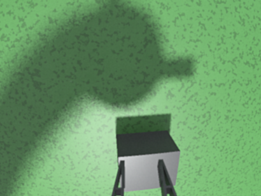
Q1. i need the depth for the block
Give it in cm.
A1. 17.6

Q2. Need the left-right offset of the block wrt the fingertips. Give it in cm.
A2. right 0.8

